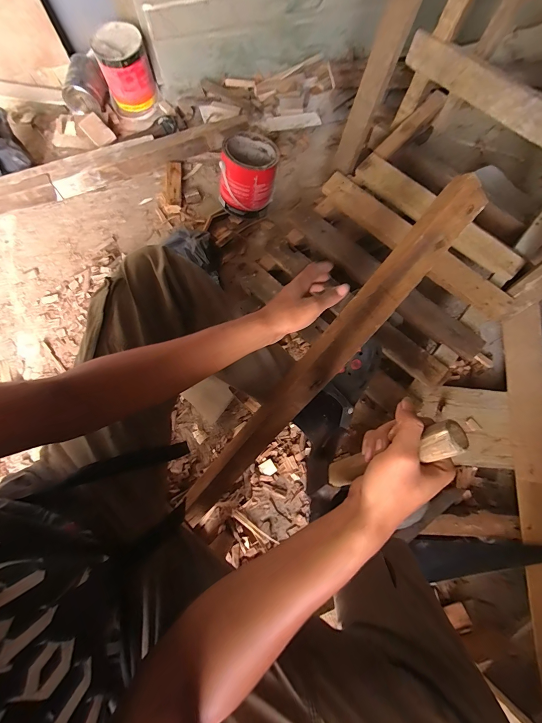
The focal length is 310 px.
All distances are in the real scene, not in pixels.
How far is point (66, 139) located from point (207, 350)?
1.110m

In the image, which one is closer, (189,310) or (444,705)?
(444,705)

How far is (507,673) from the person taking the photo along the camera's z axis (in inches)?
23.25

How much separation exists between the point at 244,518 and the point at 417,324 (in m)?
0.600

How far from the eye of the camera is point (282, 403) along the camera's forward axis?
553 mm

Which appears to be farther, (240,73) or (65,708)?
(240,73)

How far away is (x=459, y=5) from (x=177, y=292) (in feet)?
2.686

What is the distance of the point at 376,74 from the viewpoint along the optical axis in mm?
632

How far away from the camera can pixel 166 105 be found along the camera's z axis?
108.5 centimetres

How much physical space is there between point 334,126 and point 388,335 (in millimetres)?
797

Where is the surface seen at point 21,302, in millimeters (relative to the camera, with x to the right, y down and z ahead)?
(-693, -164, 870)

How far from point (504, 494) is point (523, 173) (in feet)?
3.244

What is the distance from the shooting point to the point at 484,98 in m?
0.675

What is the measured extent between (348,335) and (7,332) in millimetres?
923

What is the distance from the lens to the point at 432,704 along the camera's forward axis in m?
0.276

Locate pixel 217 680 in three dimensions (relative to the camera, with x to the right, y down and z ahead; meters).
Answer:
(-0.047, 0.278, 0.273)

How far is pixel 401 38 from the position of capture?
0.575m

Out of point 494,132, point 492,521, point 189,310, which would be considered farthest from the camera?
point 494,132

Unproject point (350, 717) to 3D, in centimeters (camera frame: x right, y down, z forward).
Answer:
(7.0, 31.3, 27.5)

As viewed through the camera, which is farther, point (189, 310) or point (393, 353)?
point (393, 353)

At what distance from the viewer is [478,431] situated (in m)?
0.750

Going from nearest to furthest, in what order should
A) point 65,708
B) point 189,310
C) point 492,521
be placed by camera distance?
point 65,708
point 189,310
point 492,521

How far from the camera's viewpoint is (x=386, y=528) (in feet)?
0.883
